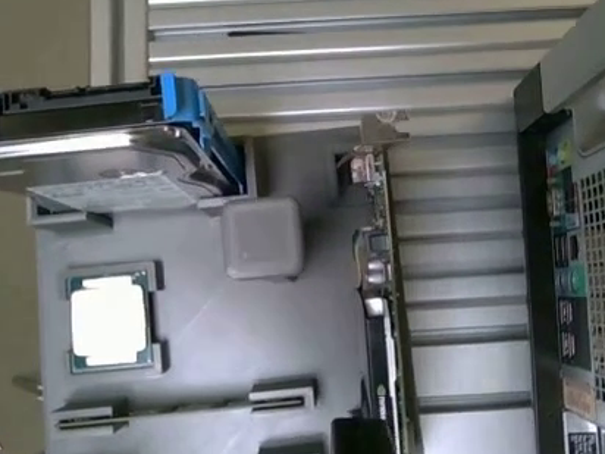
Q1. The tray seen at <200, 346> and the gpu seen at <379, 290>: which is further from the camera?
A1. the tray

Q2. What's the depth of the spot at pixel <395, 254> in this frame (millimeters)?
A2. approximately 341 millimetres

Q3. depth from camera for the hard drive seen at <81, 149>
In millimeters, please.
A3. approximately 212 millimetres

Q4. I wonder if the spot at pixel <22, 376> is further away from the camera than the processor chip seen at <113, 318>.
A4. yes

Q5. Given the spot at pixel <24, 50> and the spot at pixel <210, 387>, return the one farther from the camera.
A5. the spot at pixel <24, 50>

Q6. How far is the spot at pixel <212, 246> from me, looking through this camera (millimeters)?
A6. approximately 350 millimetres

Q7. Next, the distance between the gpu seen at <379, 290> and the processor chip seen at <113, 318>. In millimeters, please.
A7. approximately 159 millimetres

